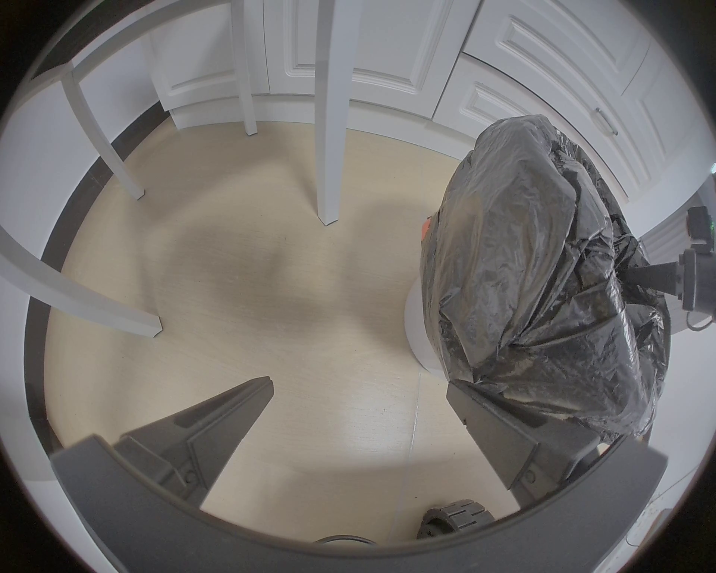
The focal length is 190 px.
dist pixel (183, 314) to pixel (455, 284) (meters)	0.33
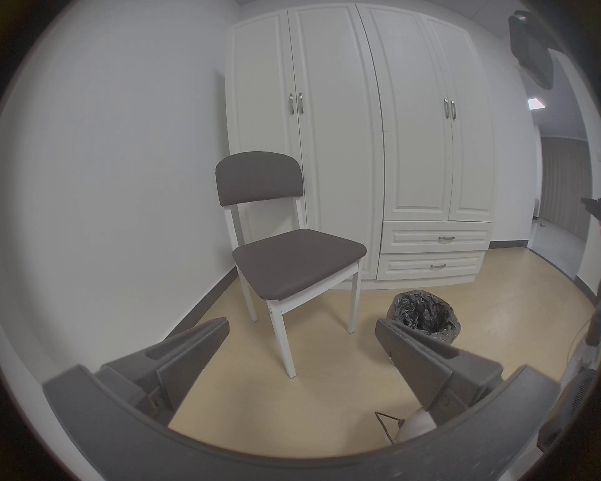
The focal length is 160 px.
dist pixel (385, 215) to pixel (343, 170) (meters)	0.31
